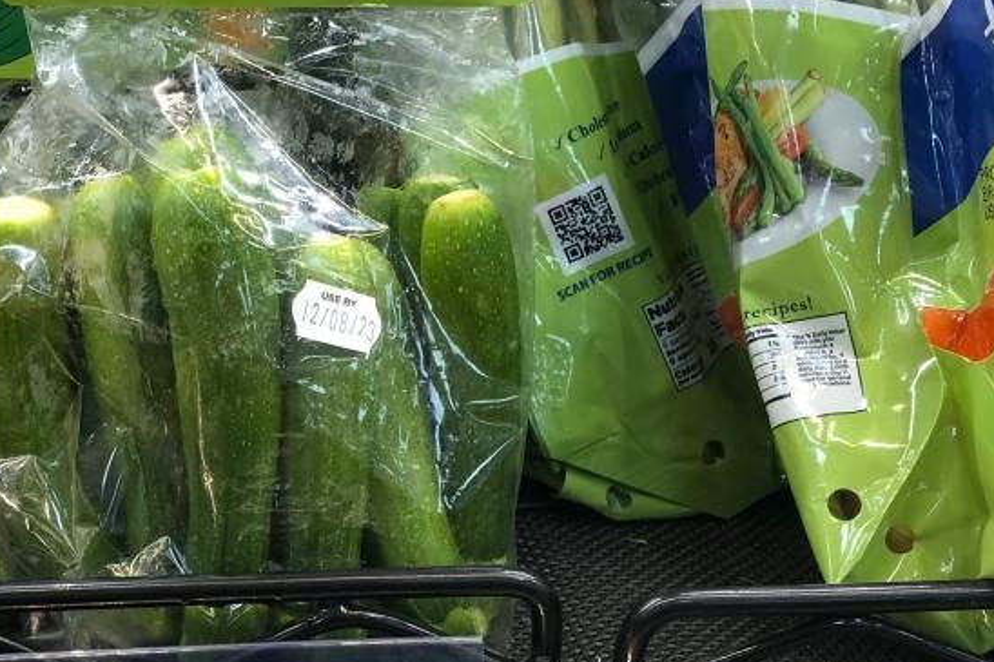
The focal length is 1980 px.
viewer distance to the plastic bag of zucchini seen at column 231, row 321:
47.4 centimeters.
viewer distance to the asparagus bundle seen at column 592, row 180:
57.6 centimeters.
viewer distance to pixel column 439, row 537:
48.2 centimeters.
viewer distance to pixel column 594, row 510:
56.7 centimeters.
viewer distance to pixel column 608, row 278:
57.5 centimeters.
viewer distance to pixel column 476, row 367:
49.5 centimeters.
